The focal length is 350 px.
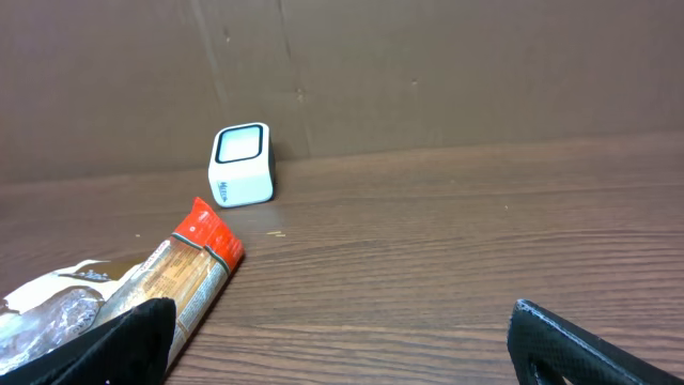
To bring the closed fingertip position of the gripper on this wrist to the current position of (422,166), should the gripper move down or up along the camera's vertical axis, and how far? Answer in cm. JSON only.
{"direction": "up", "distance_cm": 7.4}

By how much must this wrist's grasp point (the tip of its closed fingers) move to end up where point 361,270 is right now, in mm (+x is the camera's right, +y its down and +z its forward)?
(24, 48, 268)

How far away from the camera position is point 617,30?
1.600 ft

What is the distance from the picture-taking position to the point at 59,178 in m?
0.763

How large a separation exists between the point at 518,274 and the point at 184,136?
0.609 meters

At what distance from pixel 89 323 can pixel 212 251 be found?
0.119 meters

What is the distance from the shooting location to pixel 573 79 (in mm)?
525

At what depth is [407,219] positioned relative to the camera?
1.411 feet

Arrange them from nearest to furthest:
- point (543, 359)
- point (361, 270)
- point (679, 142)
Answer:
point (543, 359)
point (361, 270)
point (679, 142)

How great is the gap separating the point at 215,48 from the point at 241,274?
15.64 inches

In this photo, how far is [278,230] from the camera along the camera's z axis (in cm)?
45.3

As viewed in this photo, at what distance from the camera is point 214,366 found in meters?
0.286

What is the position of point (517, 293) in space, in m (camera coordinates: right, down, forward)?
(0.159, 0.091, 0.306)

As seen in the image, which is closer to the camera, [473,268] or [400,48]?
[473,268]

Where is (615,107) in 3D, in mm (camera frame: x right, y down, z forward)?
(430, -130, 535)

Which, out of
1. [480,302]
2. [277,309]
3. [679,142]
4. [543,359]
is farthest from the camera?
[679,142]

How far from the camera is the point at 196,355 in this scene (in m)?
0.298

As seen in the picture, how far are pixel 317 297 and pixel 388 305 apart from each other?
0.226ft

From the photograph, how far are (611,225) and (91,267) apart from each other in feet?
2.016

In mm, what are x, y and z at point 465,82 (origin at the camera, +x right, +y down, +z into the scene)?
(201, -172, 550)

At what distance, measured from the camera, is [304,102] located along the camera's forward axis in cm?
60.3

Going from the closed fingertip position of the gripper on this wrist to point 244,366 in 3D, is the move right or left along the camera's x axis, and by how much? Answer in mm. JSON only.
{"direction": "left", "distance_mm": 77}

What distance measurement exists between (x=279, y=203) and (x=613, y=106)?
1.766ft

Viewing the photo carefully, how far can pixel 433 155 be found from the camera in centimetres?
58.3

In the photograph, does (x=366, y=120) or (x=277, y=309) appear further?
(x=366, y=120)

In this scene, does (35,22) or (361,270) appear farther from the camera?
(35,22)

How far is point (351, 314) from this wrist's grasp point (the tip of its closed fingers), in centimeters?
23.2
